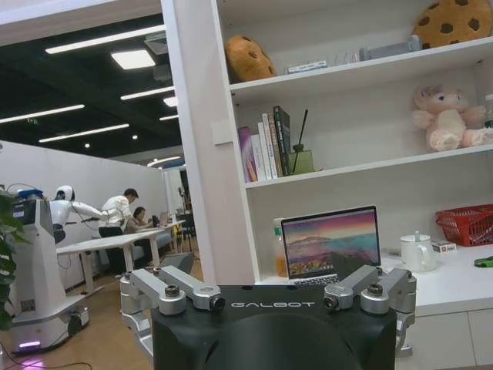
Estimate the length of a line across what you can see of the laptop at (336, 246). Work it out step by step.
Real size ≈ 29.7 cm
Endpoints: (285, 254), (378, 240)
Apparent size = √((378 − 285)² + (254 − 240)²) = 94 px
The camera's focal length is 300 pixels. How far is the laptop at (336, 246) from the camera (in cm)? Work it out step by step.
Distance = focal length × real size / apparent size = 300 × 29.7 / 94 = 94.8 cm
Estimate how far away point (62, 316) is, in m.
2.656
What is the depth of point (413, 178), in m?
1.223
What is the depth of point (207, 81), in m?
1.309
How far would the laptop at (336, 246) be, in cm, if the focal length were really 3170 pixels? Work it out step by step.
Distance = focal length × real size / apparent size = 3170 × 29.7 / 94 = 1001.6 cm
